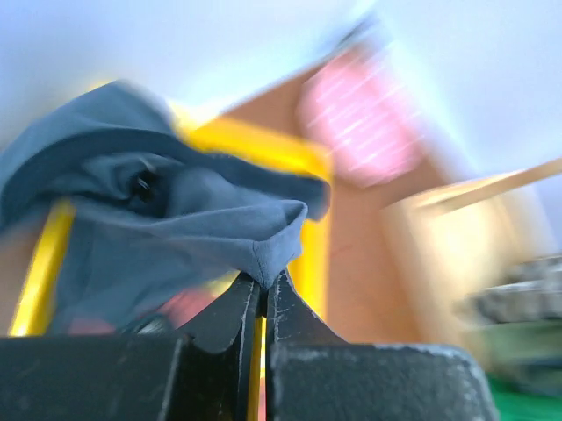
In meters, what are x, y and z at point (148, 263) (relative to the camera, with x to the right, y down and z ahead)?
(-0.112, 0.041, 0.278)

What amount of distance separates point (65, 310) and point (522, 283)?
0.529m

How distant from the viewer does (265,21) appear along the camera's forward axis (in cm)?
35.7

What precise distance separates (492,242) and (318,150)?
0.352 m

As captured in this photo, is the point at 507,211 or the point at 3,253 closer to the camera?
the point at 3,253

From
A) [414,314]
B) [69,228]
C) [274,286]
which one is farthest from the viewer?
[414,314]

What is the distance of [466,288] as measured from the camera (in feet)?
1.470

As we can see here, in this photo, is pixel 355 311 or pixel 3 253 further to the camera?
pixel 355 311

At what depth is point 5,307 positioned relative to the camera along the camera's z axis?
276mm

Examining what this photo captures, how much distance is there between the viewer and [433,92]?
588 mm

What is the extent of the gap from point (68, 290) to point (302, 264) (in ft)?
0.714

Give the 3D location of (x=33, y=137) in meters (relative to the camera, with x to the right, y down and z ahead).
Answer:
(-0.156, -0.047, 0.208)

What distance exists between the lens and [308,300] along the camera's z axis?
0.352 metres

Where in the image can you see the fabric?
(176,220)

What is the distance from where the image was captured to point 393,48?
595 millimetres

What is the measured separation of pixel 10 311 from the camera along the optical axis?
0.904 feet

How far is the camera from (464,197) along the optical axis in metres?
0.508
